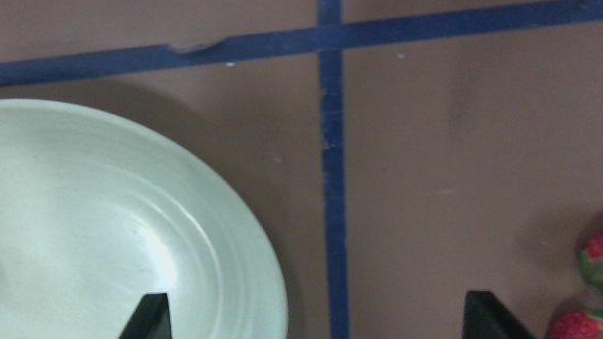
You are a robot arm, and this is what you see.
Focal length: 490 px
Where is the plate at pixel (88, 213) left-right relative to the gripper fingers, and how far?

About 95 mm to the left.

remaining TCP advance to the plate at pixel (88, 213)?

51 mm forward.

